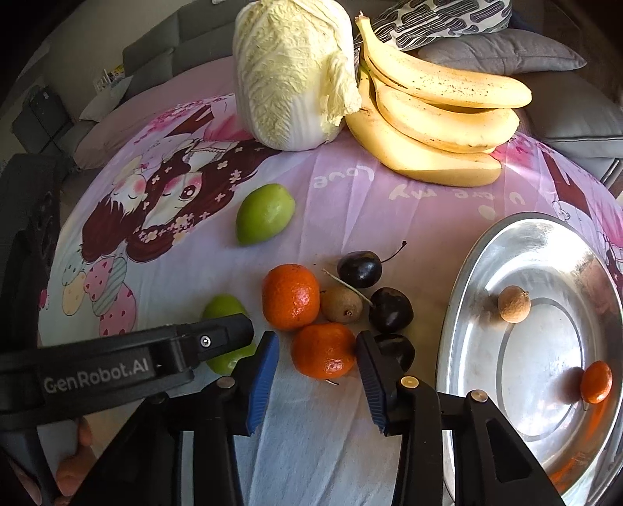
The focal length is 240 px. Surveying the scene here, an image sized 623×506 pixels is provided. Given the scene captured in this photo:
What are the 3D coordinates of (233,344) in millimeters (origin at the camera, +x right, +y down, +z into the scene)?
(-43, 36, 114)

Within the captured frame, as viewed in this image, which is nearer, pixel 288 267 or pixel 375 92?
pixel 288 267

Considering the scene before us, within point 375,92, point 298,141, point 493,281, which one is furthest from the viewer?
point 298,141

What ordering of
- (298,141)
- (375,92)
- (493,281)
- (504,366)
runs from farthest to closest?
1. (298,141)
2. (375,92)
3. (493,281)
4. (504,366)

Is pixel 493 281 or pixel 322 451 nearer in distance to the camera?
pixel 322 451

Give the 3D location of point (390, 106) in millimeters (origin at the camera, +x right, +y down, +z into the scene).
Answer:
(62, -140, 156)

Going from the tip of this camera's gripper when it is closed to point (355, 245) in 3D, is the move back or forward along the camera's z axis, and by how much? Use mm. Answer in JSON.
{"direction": "forward", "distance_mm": 42}

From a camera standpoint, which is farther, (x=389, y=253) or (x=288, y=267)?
(x=389, y=253)

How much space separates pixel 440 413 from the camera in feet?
0.197

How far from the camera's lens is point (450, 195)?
183 millimetres

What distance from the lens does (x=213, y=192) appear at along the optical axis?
22.1 cm

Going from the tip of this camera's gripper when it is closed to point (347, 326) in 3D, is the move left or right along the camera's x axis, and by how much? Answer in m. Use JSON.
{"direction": "right", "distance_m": 0.019}

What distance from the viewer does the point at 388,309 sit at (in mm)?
134

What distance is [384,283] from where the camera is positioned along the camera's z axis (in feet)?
0.511

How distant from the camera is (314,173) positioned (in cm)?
20.6

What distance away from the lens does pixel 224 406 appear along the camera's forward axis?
66 millimetres

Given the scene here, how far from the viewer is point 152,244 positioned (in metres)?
0.205

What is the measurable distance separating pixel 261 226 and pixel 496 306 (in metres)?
0.181

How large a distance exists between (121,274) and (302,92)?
25.0 centimetres

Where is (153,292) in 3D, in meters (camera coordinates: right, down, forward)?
(-0.147, 0.016, 0.179)

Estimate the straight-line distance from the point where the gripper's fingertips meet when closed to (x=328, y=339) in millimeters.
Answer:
9

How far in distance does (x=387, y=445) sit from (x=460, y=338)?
0.255 ft

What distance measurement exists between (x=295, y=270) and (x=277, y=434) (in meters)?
0.103

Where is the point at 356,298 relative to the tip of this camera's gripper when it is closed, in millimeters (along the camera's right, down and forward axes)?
(23, -22, 11)

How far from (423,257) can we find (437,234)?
0.025m

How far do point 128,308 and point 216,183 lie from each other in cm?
15.6

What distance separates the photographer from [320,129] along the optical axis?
0.191 metres
